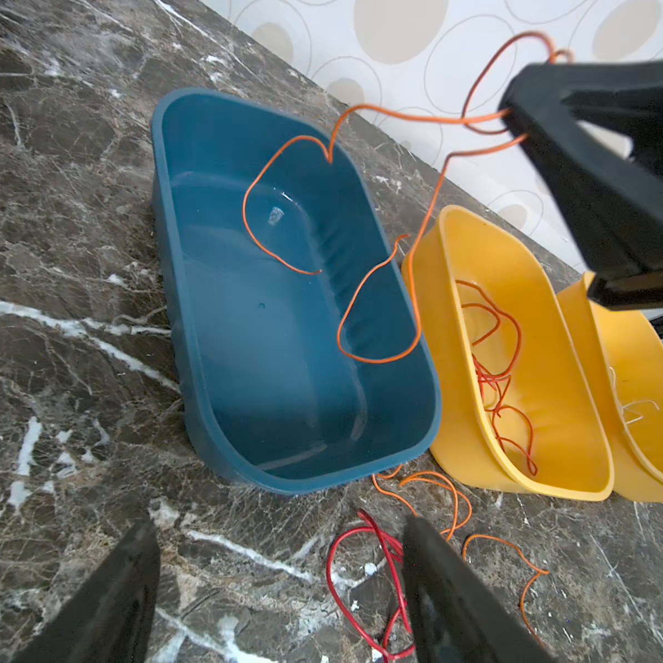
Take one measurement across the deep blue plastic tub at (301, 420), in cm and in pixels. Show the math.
True span ≈ 24.6 cm
Edges: (264, 107), (325, 487)
Span in pixels = sqrt((325 - 264)^2 + (487 - 107)^2) = 385 px
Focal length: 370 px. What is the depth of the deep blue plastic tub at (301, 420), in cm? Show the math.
Depth = focal length * true span / span in pixels = 370 * 24.6 / 385 = 23.6 cm
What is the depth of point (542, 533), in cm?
33.1
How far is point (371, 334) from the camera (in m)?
0.28
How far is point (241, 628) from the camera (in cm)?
19.4
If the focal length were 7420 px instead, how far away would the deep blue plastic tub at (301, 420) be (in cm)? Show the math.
Depth = focal length * true span / span in pixels = 7420 * 24.6 / 385 = 474.1 cm
